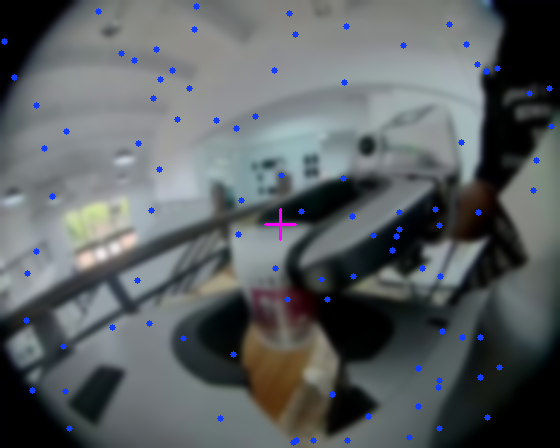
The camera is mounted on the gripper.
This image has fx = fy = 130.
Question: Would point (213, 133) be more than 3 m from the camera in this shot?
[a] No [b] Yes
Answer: a

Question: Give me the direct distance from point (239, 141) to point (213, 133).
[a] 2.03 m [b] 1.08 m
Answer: a

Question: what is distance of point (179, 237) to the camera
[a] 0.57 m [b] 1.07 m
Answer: a

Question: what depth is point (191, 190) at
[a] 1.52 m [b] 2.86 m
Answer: b

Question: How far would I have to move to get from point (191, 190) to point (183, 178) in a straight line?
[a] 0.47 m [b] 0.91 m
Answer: a

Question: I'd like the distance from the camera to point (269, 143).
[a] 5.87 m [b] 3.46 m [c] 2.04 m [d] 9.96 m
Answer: b

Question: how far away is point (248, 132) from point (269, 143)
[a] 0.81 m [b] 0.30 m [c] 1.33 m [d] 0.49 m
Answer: a

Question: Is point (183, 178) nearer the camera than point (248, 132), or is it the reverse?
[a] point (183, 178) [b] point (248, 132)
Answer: a

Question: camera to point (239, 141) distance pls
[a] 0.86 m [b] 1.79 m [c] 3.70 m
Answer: c

